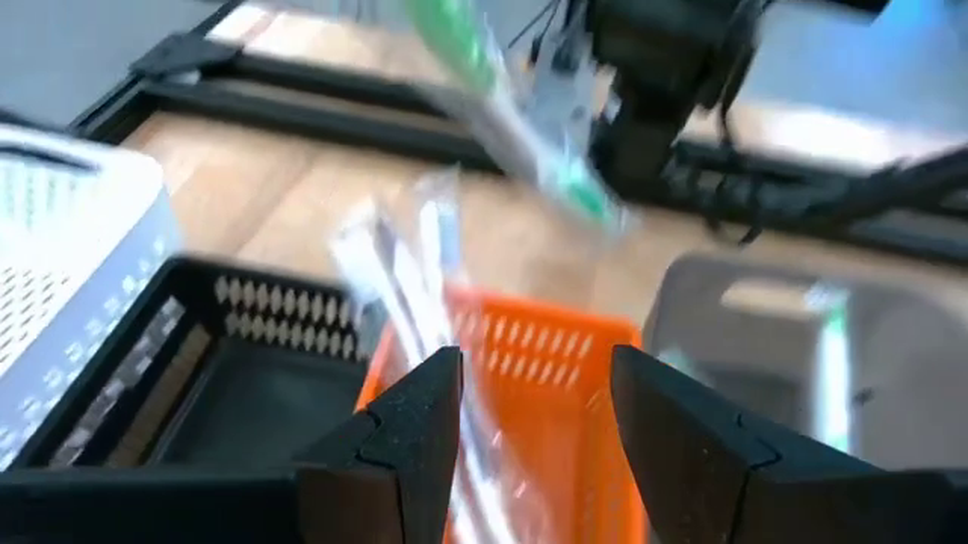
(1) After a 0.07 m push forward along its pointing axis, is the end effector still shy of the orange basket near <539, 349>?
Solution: Yes
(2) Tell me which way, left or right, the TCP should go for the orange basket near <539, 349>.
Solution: Right
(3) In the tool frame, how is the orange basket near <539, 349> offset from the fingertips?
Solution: Right: 0.014 m / down: 0.059 m / forward: 0.115 m
